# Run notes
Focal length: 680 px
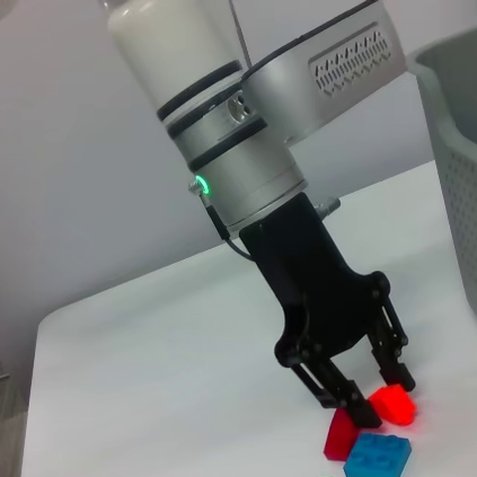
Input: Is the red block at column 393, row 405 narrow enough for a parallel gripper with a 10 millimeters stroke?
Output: No.
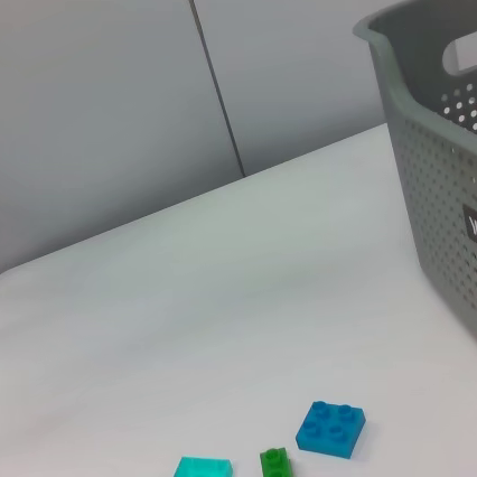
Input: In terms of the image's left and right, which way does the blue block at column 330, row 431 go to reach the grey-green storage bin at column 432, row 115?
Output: right
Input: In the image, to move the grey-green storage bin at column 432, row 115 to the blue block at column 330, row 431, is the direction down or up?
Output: down
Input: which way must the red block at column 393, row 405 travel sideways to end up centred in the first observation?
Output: left
